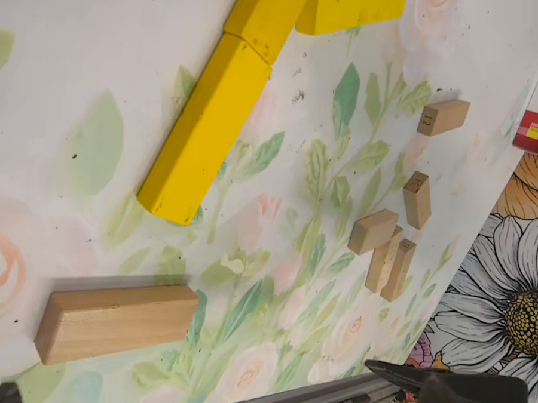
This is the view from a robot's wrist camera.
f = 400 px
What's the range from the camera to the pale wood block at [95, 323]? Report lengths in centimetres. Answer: 20.2 centimetres
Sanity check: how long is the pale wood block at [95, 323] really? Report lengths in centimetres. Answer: 8.9 centimetres
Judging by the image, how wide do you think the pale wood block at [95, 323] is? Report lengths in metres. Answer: 0.034 metres
